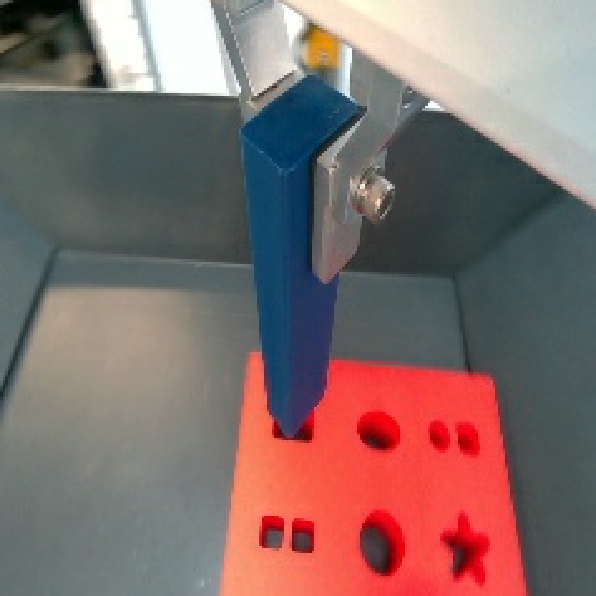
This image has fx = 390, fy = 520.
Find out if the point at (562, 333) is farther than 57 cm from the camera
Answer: No.
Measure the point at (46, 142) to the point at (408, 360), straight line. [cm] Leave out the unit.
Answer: 41.8
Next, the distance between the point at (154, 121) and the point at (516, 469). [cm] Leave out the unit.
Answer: 42.0
